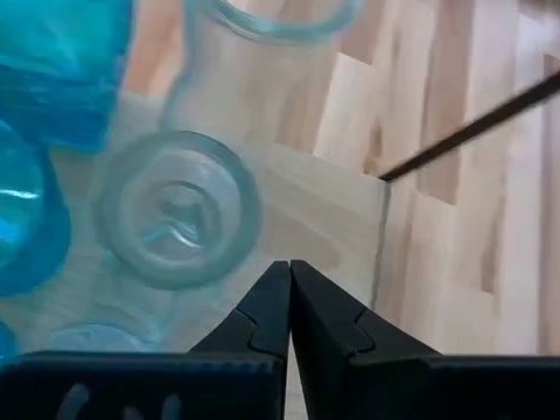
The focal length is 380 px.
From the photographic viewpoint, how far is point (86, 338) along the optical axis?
179mm

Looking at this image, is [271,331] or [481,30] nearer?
[271,331]

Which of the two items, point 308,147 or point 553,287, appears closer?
point 308,147

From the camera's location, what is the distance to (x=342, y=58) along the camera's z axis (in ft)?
1.103

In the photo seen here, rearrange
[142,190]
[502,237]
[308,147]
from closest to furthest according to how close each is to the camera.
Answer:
[142,190] → [308,147] → [502,237]

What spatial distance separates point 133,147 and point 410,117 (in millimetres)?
241

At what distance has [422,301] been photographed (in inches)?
11.53

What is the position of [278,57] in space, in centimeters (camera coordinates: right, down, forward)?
(-0.2, -12.7, 31.6)

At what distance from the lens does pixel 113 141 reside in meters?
0.208

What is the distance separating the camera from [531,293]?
32.6 cm

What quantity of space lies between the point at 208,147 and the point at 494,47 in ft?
1.122

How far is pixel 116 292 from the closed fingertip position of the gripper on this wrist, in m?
0.120

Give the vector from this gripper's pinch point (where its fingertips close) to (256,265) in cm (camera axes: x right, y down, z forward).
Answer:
(-1.7, 1.1, 10.5)

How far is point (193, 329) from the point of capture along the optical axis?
0.195m

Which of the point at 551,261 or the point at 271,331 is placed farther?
the point at 551,261

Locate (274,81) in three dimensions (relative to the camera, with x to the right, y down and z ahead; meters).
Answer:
(-0.005, -0.105, 0.308)

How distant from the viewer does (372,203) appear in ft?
0.818

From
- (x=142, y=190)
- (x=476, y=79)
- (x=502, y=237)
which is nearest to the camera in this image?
(x=142, y=190)

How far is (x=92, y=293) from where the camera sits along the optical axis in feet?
0.606

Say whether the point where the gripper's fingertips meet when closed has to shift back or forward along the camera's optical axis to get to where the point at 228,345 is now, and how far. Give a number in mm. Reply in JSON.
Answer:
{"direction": "back", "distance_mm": 51}

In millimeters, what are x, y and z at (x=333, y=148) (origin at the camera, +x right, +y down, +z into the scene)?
(42, -49, 307)

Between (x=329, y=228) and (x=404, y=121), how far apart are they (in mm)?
155

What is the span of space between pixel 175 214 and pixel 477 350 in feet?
0.820

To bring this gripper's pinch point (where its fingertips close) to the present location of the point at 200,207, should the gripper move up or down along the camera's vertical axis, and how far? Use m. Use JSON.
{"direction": "up", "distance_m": 0.022}

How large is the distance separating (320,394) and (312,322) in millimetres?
14

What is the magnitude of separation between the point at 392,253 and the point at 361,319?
0.238 m

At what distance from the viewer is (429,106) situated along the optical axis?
35.1 cm
